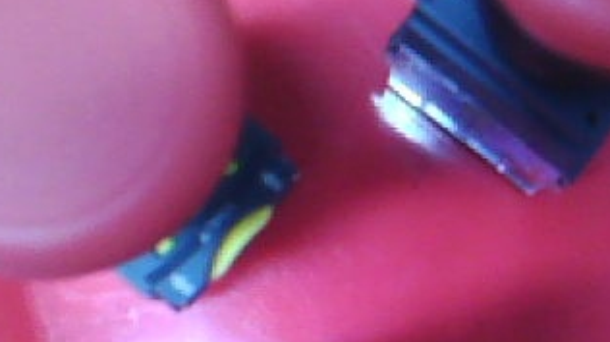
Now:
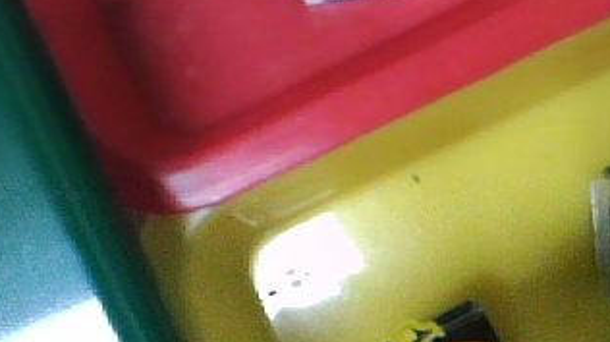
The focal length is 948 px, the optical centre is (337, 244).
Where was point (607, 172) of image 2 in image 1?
out of view
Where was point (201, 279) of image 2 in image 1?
out of view
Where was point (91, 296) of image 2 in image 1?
out of view
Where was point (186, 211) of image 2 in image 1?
out of view
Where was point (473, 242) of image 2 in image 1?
out of view
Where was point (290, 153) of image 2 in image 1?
out of view
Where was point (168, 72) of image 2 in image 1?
out of view
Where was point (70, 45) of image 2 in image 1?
out of view
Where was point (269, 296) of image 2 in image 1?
out of view
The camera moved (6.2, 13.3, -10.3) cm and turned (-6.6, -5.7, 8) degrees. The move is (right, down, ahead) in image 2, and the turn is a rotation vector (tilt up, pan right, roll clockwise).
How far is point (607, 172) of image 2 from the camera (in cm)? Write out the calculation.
Match in image 1: out of view, so can't triangulate
Depth ≈ 24.5 cm
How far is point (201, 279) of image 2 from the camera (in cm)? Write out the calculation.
Match in image 1: out of view, so can't triangulate
Depth ≈ 24.5 cm
